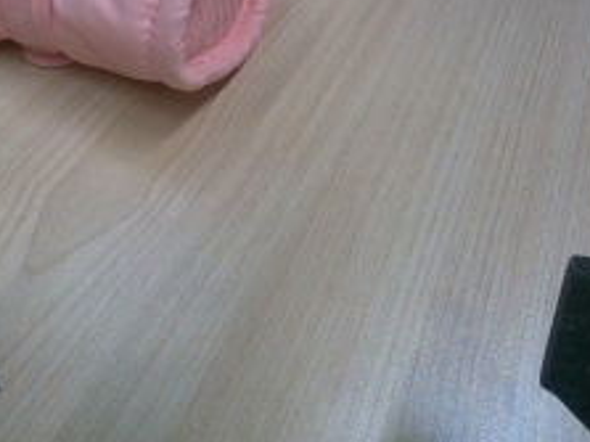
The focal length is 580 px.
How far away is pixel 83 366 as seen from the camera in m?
0.114

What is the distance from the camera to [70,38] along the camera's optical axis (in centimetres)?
15.4

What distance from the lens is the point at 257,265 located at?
136 mm

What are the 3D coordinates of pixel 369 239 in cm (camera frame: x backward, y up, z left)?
(-14.6, -0.5, -1.8)

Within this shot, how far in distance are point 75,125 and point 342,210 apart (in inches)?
3.10

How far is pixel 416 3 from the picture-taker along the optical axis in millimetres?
218

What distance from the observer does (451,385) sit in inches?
4.88

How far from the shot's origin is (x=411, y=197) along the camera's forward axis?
0.157 metres

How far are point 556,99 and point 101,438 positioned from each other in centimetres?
16.4

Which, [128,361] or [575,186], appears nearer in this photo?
[128,361]

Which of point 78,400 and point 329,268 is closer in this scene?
point 78,400

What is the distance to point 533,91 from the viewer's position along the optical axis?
19.2 cm

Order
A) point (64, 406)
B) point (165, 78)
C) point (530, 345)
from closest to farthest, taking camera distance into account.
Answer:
point (64, 406) < point (530, 345) < point (165, 78)

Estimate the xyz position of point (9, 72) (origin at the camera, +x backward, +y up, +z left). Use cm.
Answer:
(-16.9, 4.6, 8.8)

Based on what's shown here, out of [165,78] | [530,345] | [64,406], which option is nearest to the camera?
[64,406]

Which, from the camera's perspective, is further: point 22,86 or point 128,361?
point 22,86

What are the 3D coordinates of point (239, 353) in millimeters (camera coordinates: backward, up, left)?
(-121, -28, 12)

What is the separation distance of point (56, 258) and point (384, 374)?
0.259 ft

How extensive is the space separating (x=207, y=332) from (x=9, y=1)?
109mm

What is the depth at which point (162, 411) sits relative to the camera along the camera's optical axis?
0.362 feet

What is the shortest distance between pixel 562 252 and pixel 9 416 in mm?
133

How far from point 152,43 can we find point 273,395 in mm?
92

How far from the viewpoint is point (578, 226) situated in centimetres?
15.8
